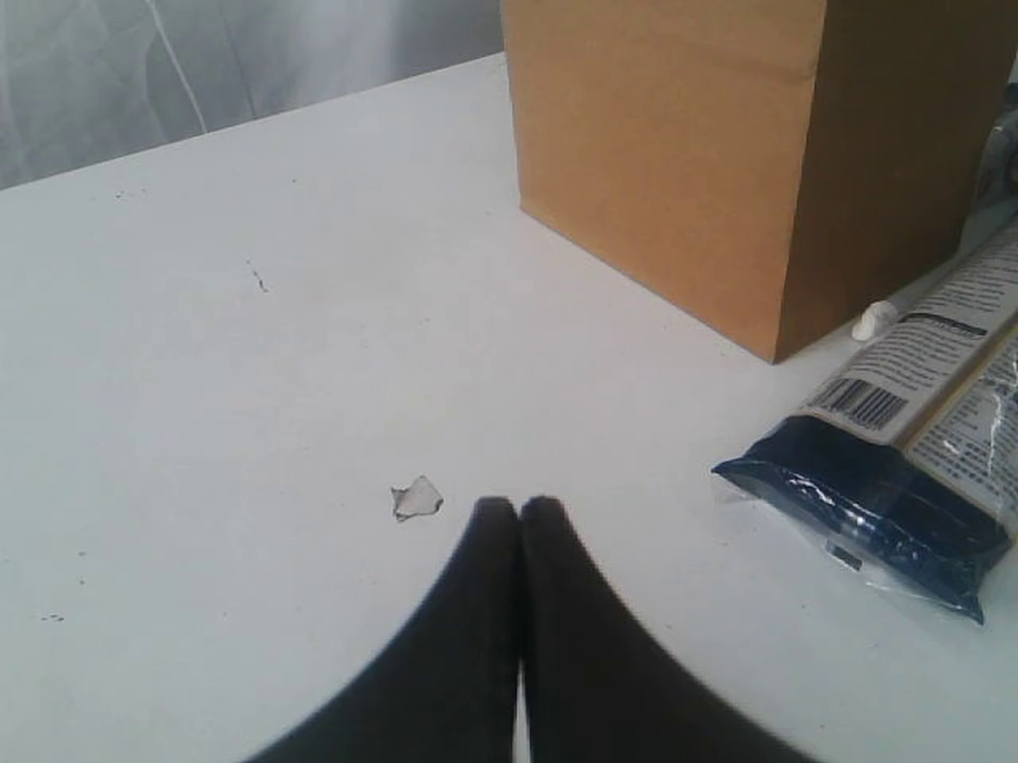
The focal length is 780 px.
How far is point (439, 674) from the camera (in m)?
0.072
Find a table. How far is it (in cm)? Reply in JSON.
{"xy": [240, 398], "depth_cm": 38.7}
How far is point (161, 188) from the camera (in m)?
0.592
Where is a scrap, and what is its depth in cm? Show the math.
Location: (417, 499)
Edges: (393, 509), (437, 491)
Size in pixels = √((437 − 393)² + (509 − 491)²) = 48 px
Real size ≈ 1.9 cm
Depth = focal length × real size ÷ size in pixels = 780 × 1.9 ÷ 48 = 30.9 cm
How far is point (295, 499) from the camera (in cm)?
32.9
